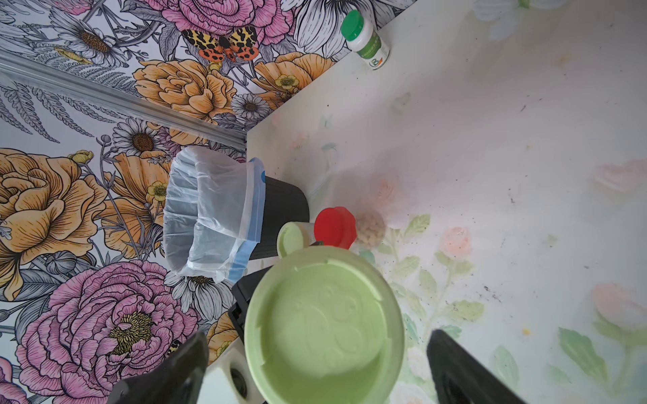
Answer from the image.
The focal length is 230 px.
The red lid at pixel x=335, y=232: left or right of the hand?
right
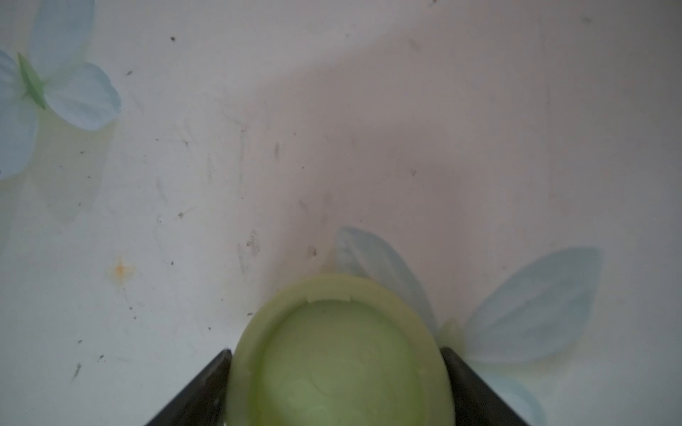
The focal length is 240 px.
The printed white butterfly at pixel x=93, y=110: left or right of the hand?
left
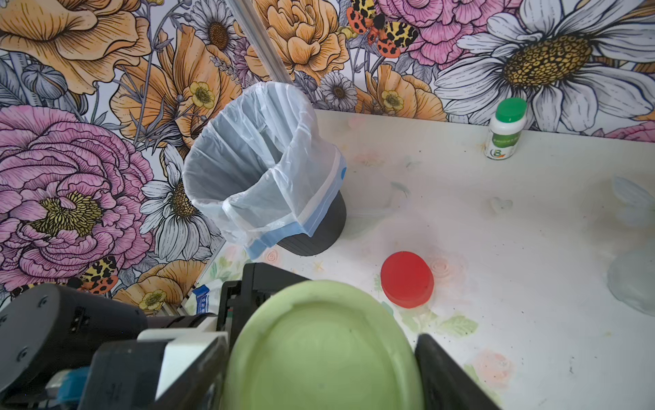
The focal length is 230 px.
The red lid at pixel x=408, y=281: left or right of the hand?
right
